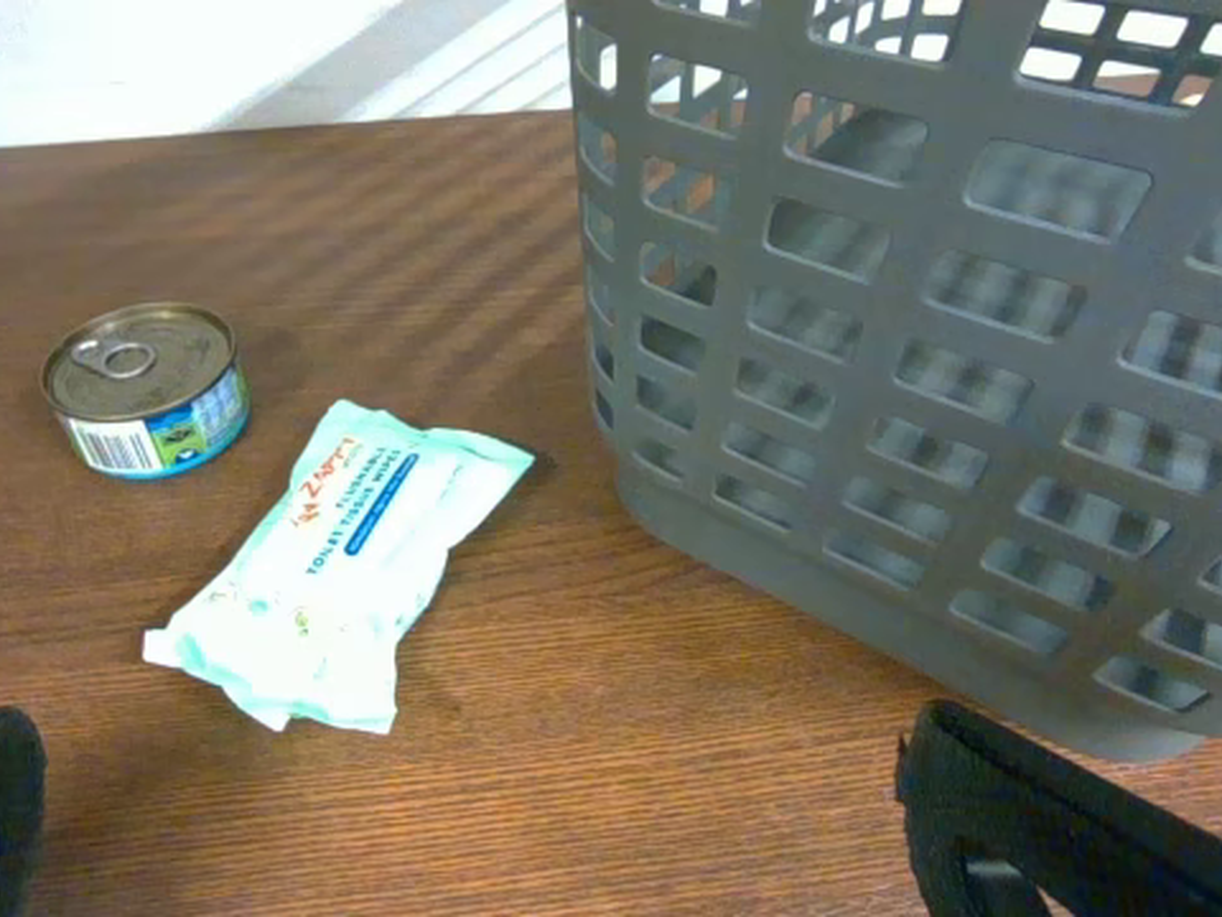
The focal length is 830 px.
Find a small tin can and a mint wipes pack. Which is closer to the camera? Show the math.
Small tin can: pixel (143, 373), depth ≈ 32.4 cm
Mint wipes pack: pixel (288, 632), depth ≈ 24.7 cm
Comparison: 24.7 < 32.4
Answer: mint wipes pack
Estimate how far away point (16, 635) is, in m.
0.275
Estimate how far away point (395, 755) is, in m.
0.244
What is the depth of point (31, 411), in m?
0.357
